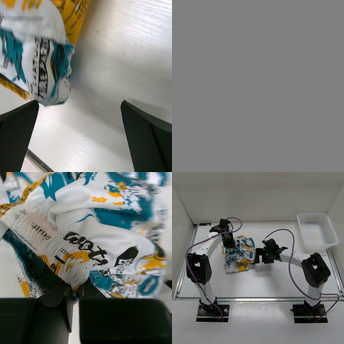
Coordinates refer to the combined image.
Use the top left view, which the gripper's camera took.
Q1. Find: distance between gripper tips and the shorts near (34, 54). A rough figure will do. Tell me briefly.
A1. I estimate 7 cm.

